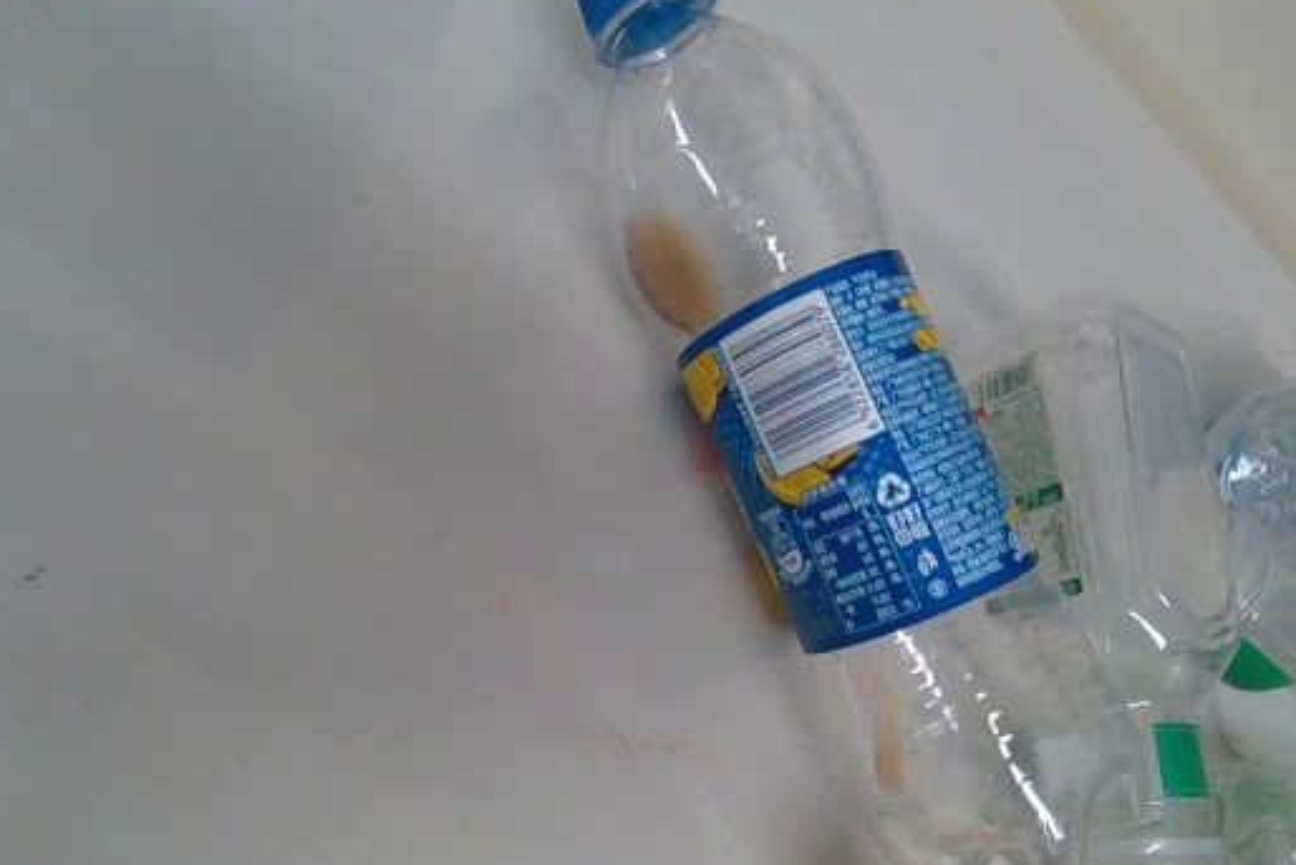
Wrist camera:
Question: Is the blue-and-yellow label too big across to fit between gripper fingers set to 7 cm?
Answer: no

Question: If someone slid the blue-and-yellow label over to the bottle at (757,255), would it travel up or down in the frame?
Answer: up

